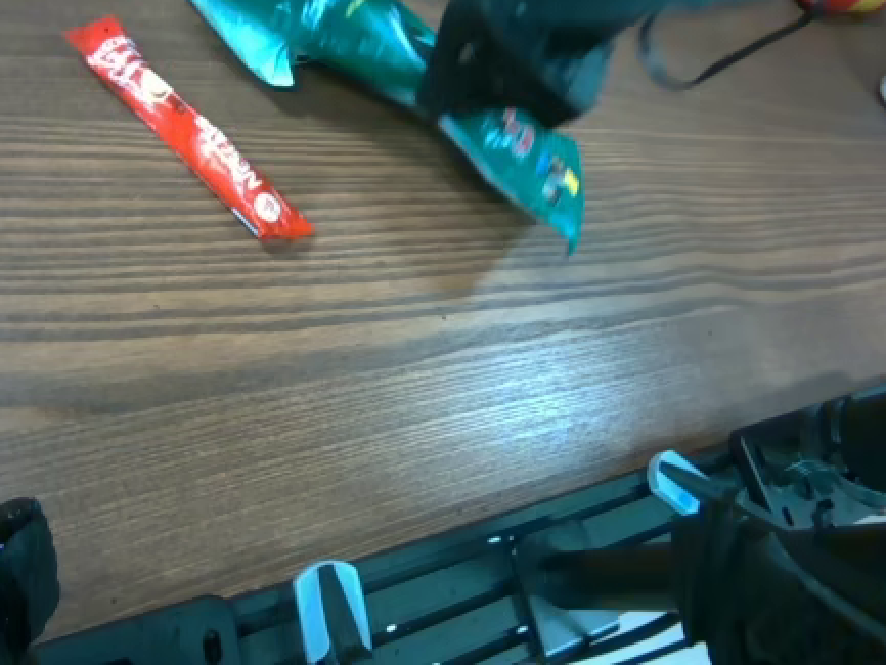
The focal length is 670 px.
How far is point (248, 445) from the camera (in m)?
0.30
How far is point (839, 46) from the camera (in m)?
0.70
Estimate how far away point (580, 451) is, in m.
0.37
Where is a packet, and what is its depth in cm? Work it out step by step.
Position in the image: (193, 136)
Endpoints: (86, 25), (288, 238)
Span in the image = √((288 - 86)² + (238 - 25)²) = 294 px
Actual span ≈ 14.9 cm
Depth = focal length × actual span / span in the image = 670 × 14.9 / 294 = 34.0 cm
